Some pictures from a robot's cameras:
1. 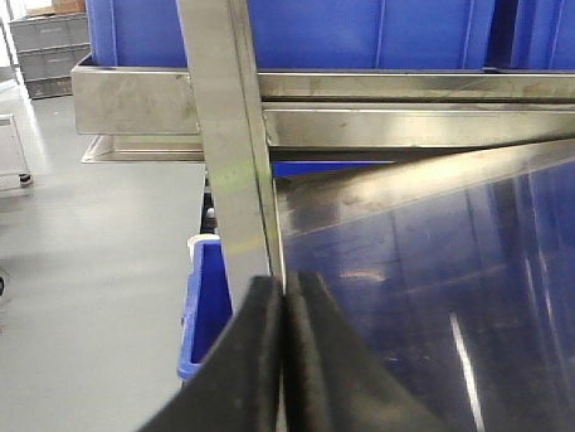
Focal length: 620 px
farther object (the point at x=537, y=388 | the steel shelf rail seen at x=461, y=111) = steel shelf rail seen at x=461, y=111
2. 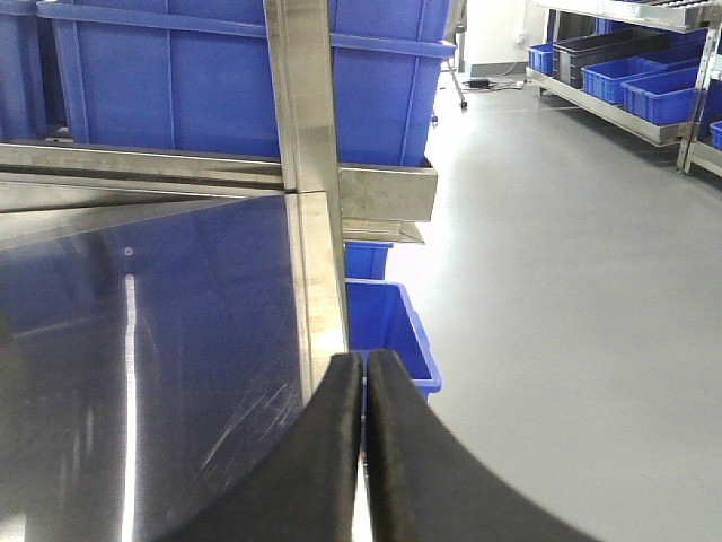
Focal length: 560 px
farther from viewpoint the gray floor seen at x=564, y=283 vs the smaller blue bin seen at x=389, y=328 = gray floor
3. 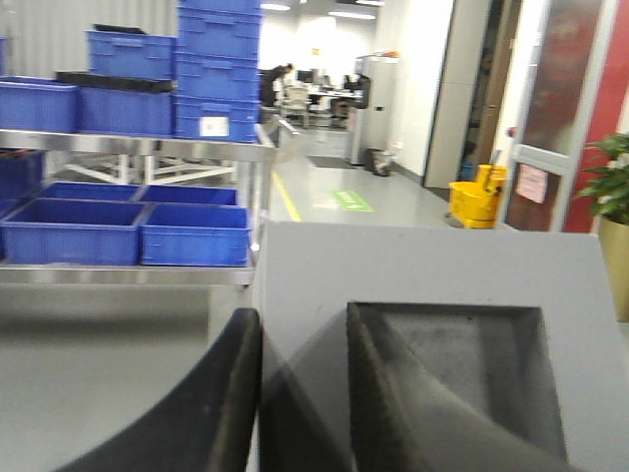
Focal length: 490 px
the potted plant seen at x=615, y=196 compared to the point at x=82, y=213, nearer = point at x=82, y=213
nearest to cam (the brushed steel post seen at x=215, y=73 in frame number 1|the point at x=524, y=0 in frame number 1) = brushed steel post seen at x=215, y=73 in frame number 1
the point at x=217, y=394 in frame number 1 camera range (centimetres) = 7.9
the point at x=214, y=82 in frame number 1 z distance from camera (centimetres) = 59.9
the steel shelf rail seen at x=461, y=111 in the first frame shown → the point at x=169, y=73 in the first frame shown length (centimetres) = 30.2
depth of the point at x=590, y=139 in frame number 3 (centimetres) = 301.6
